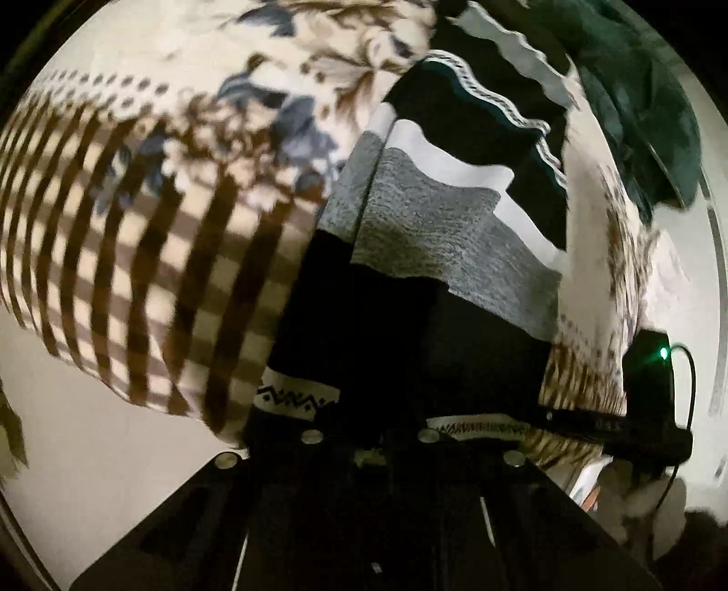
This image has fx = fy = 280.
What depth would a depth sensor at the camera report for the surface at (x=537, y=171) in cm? 20.1
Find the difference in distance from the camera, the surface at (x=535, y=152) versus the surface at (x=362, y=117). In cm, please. 3.8
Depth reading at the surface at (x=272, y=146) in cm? 13.9
